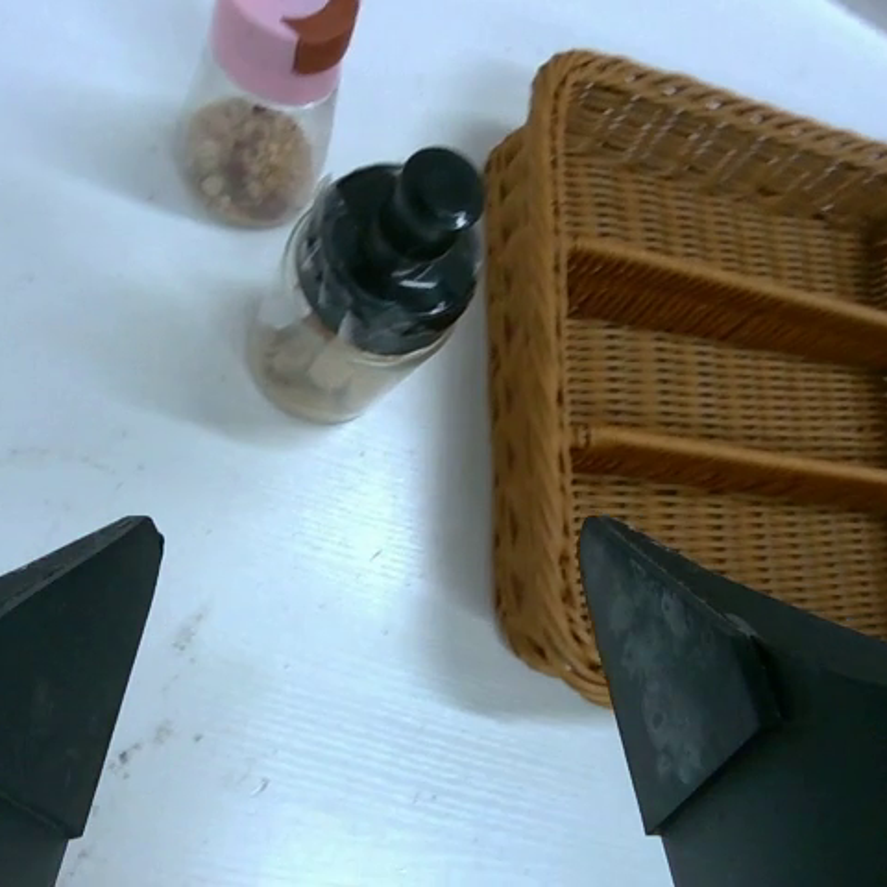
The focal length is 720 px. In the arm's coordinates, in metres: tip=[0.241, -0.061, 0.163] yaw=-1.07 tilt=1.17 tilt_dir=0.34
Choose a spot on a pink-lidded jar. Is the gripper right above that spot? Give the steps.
Pink-lidded jar: pixel (257, 128)
Where the gripper would land: (246, 590)
Error right in the image ≈ -0.014 m
Error up in the image ≈ 0.165 m
Image right, in the arm's axes = (cos(yaw), sin(yaw)) = (cos(-1.07), sin(-1.07)) = (0.480, -0.877)
Image up, in the arm's axes = (-sin(yaw), cos(yaw)) = (0.877, 0.480)
Move = error right · image right + error up · image up = -0.014 · (0.480, -0.877) + 0.165 · (0.877, 0.480) = (0.138, 0.091) m
Target = tip + move = (0.241, -0.061) + (0.138, 0.091) = (0.379, 0.030) m
Distance to move = √(0.138² + 0.091²) = 0.165 m
Lined up (within 0.02 m)? 0.165 ≥ 0.02, so no
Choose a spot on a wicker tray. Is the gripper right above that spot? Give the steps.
Wicker tray: pixel (741, 303)
Where the gripper would land: (246, 590)
Error right in the image ≈ 0.224 m
Error up in the image ≈ 0.136 m
Image right, in the arm's axes = (cos(yaw), sin(yaw)) = (cos(-1.07), sin(-1.07)) = (0.480, -0.877)
Image up, in the arm's axes = (-sin(yaw), cos(yaw)) = (0.877, 0.480)
Move = error right · image right + error up · image up = 0.224 · (0.480, -0.877) + 0.136 · (0.877, 0.480) = (0.227, -0.131) m
Target = tip + move = (0.241, -0.061) + (0.227, -0.131) = (0.468, -0.192) m
Distance to move = √(0.227² + (-0.131)²) = 0.262 m
Lined up (within 0.02 m)? 0.262 ≥ 0.02, so no
